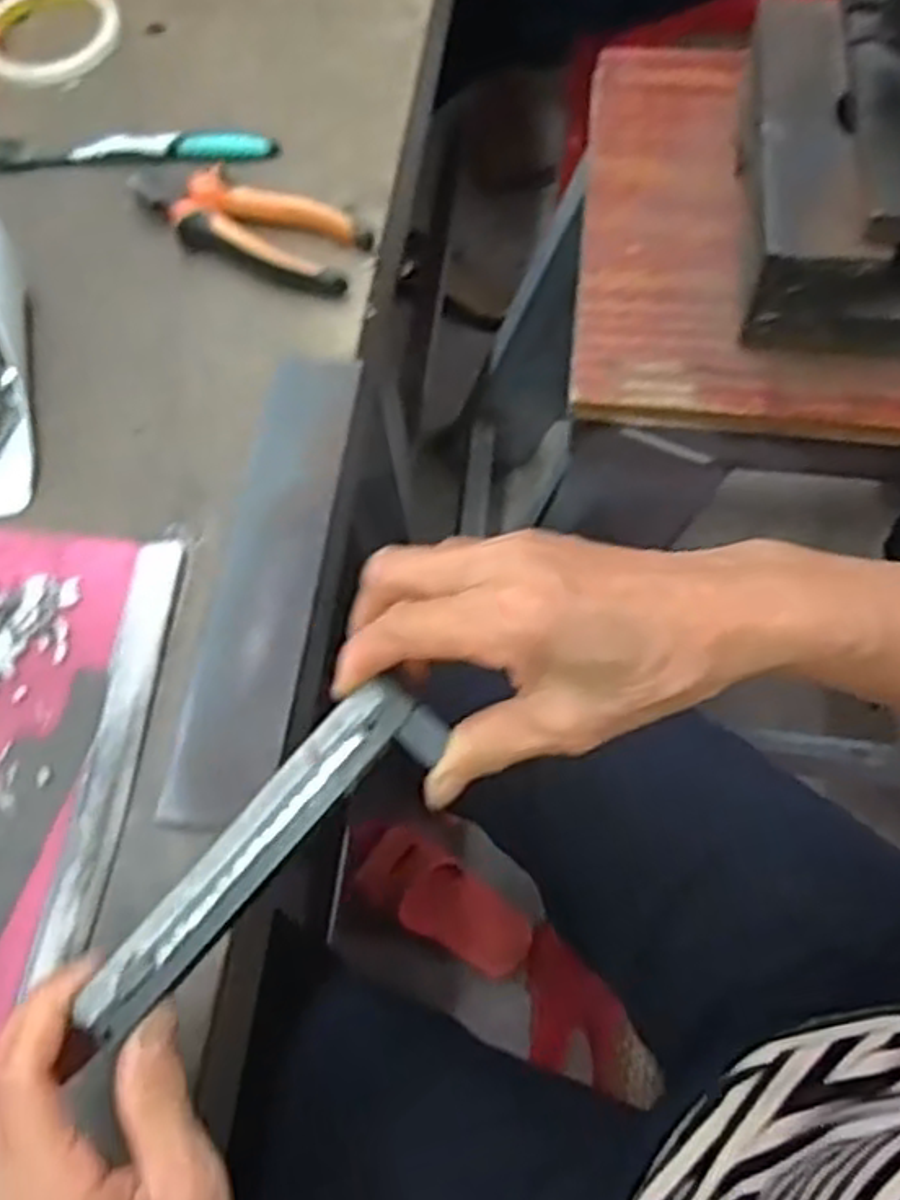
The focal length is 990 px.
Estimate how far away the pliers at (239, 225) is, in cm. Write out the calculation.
Edge pixels: (134, 196), (347, 275)
Real span parallel to the image plane ≈ 13.4 cm
Span in the image = √((347 − 134)² + (275 − 196)²) = 227 px
Depth = focal length × real span / span in the image = 990 × 13.4 / 227 = 58.4 cm
